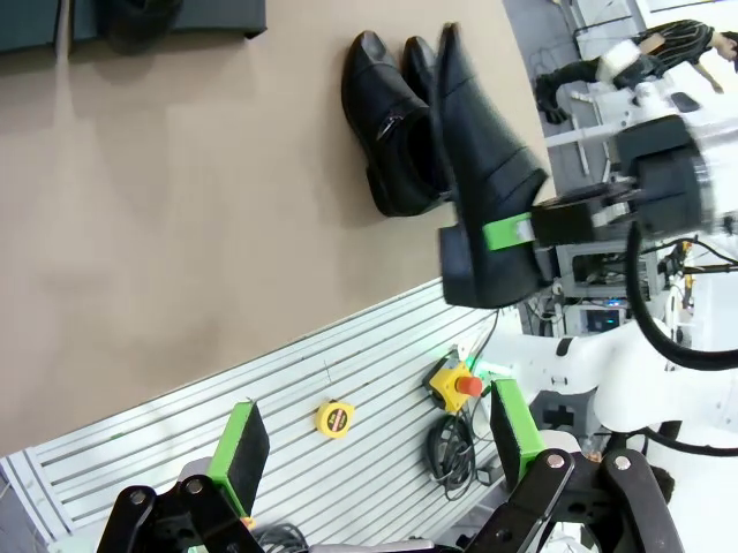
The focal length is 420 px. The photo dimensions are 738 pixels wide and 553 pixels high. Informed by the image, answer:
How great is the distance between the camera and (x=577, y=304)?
8.926 ft

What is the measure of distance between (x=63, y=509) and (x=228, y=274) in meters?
0.421

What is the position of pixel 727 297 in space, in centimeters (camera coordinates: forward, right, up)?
(199.9, 227.9, -8.9)

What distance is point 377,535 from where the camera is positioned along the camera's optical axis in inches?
29.02

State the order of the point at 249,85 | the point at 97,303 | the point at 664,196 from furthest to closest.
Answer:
the point at 249,85 → the point at 97,303 → the point at 664,196

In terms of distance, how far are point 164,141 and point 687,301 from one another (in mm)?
2843

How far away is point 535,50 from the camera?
2784mm

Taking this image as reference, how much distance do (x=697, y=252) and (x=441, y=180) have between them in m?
2.912

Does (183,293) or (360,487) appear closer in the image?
(183,293)

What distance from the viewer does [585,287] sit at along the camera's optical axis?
99.28 inches

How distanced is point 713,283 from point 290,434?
2762 mm

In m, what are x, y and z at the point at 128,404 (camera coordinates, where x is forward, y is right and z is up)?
(0.366, -0.248, -0.123)

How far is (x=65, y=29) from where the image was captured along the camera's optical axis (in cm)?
30.3

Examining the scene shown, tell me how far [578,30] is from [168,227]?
441.8 centimetres

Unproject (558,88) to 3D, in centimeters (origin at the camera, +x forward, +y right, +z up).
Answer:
(274.0, 142.1, 149.2)

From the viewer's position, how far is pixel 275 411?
0.618 m

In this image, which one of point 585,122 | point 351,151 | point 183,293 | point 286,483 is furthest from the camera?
point 585,122

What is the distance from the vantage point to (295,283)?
49.1 cm

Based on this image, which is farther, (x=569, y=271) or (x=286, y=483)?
(x=569, y=271)

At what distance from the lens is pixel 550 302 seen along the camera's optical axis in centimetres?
263.7

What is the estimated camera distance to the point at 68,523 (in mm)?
403

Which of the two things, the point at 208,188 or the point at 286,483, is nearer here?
the point at 208,188

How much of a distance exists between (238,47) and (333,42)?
0.147 meters
